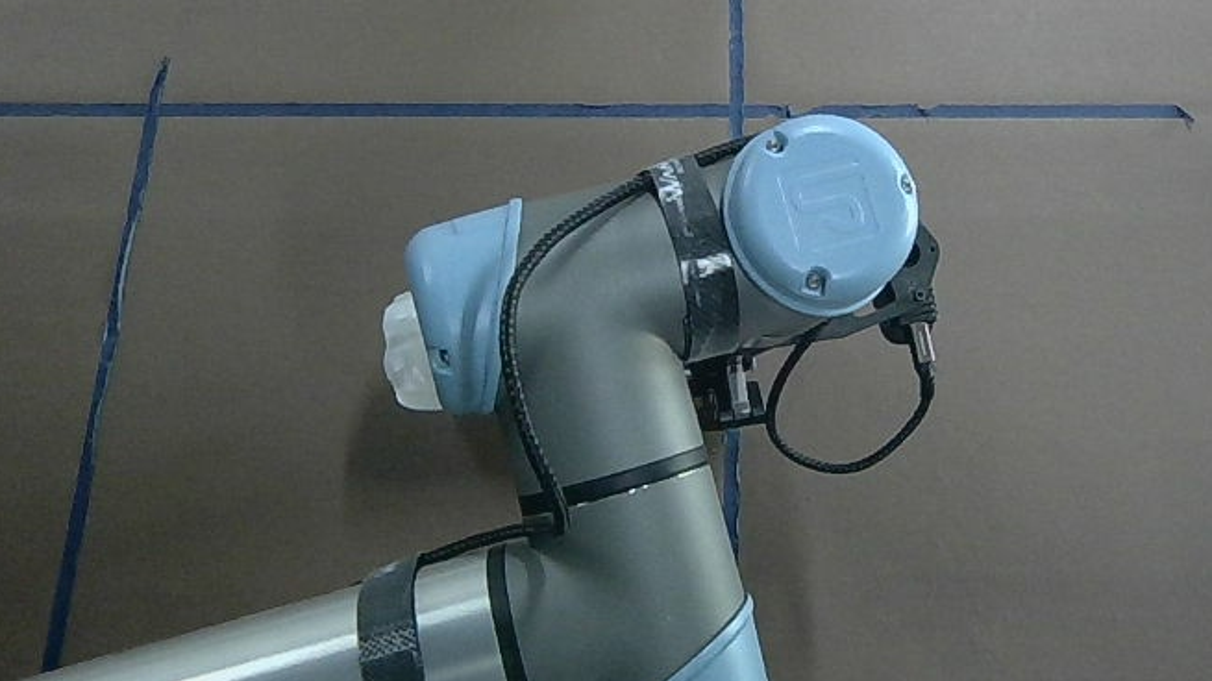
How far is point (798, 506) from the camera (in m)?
0.80
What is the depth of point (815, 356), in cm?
83.5
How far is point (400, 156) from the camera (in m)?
0.89
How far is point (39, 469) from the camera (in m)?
0.81
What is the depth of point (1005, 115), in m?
0.90
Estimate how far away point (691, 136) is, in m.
0.89
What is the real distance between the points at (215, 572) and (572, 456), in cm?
42.4
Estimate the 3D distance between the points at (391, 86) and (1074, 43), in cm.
48.2
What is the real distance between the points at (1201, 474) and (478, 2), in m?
0.59
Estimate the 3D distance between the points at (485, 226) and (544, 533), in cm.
11.7
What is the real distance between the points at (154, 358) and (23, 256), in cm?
12.1
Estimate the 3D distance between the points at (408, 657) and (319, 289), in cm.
44.3
